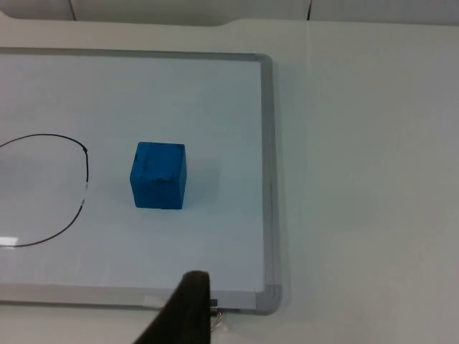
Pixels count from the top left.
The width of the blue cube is 0.058 meters.
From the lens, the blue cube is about 0.426 meters away.
